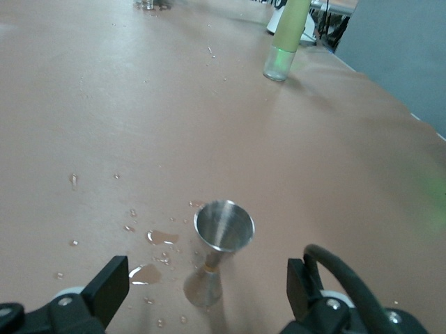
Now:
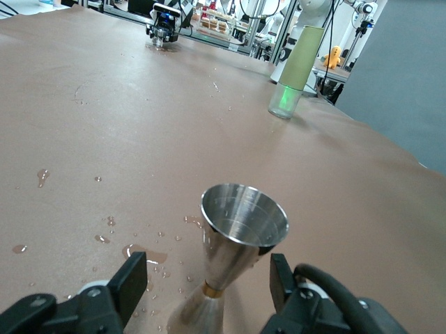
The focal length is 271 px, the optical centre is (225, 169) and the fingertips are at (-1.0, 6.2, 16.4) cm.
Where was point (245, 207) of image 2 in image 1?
[227, 215]
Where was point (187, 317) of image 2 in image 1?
[195, 284]
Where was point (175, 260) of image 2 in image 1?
[185, 239]
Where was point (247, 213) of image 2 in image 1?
[229, 218]
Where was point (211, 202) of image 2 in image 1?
[202, 214]
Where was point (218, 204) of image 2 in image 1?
[207, 215]
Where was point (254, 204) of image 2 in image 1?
[233, 212]
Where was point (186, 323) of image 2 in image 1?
[195, 288]
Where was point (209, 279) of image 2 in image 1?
[207, 261]
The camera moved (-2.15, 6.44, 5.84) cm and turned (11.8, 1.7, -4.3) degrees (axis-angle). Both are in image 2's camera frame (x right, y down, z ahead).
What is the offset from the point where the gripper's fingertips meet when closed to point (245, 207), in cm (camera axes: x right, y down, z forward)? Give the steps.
Same point in image 1: (227, 215)
Lens distortion: small
Corrected for the turn = (227, 215) rotated by (-11.8, -1.7, 4.3) degrees = (213, 275)
Disparity in y = 275 - 207 = 68 px
Pixels from centre = 275 - 169 = 106 px
Depth = (focal length × move down - pixels from centre × move ahead) / disparity = (271 × 6.44 - 106 × 5.84) / 68 = (1745.24 - 619.04) / 68 = 1126.2 / 68 = 16.6 cm
Right of the camera = (x - centre x) × depth / focal length = (245 - 225) × 16.6 / 271 = 1.2 cm
Down from the camera = (y - centre y) × depth / focal length = (207 - 169) × 16.6 / 271 = 2.3 cm
Offset = (right, down, depth) - fingertips = (1.2, 2.3, 16.6) - (-1.0, 6.2, 16.4) = (2.2, -3.9, 0.2) cm
Between the fingers? no
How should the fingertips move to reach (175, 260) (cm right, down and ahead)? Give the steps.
Same point in image 1: (185, 239)
Lens distortion: small
Corrected for the turn = (185, 239) rotated by (-11.8, -1.7, 4.3) degrees = (165, 299)
Disparity in y = 299 - 260 = 39 px
Pixels from centre = 299 - 169 = 130 px
Depth = (focal length × move down - pixels from centre × move ahead) / disparity = (271 × 6.44 - 130 × 5.84) / 39 = (1745.24 - 759.2) / 39 = 986.04 / 39 = 25.3 cm
Right of the camera = (x - centre x) × depth / focal length = (175 - 225) × 25.3 / 271 = -4.7 cm
Down from the camera = (y - centre y) × depth / focal length = (260 - 169) × 25.3 / 271 = 8.5 cm
Offset = (right, down, depth) - fingertips = (-4.7, 8.5, 25.3) - (-1.0, 6.2, 16.4) = (-3.7, 2.3, 8.9) cm
Between the fingers? no
